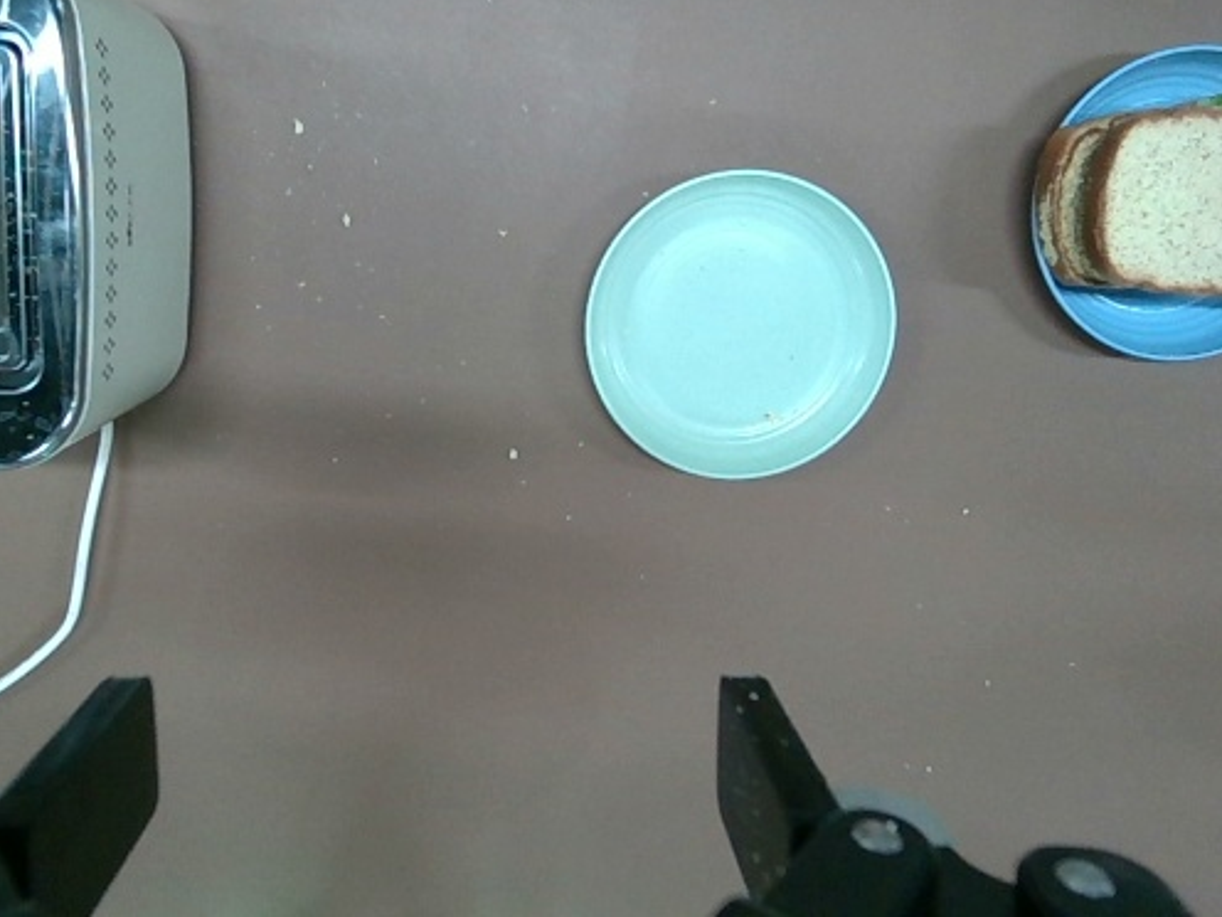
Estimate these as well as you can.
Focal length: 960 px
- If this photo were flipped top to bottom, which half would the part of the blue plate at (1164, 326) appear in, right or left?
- Right.
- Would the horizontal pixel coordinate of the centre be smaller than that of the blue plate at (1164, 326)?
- Yes.
